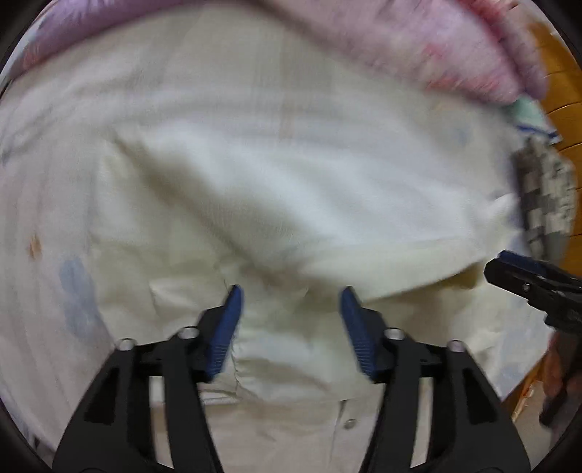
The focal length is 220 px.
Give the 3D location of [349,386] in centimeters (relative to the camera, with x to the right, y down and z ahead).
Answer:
(5.2, 13.3, 15.9)

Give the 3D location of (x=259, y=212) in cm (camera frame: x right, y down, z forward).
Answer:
(-2.5, -1.9, 17.6)

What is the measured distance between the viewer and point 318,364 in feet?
0.513

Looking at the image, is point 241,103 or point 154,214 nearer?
point 154,214

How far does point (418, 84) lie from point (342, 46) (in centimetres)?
13.9

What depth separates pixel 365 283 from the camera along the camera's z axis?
15.6 cm

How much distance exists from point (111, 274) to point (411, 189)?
302mm

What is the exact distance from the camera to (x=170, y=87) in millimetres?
185

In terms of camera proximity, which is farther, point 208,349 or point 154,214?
point 154,214

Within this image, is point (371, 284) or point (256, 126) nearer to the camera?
point (371, 284)

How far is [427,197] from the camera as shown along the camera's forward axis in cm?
21.9

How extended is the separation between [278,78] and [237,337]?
10.52 inches

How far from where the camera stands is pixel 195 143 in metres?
0.178

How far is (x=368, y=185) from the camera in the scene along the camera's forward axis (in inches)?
8.10

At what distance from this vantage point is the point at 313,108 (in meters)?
0.213

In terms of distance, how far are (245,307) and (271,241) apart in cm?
5.4

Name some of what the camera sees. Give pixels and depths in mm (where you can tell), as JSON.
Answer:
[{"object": "pink-purple quilt", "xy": [418, 44]}, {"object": "checked cloth", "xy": [546, 193]}, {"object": "small button", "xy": [350, 422], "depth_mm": 167}, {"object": "large cream-white garment", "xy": [276, 204], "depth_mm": 181}]

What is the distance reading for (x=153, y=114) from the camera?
177mm
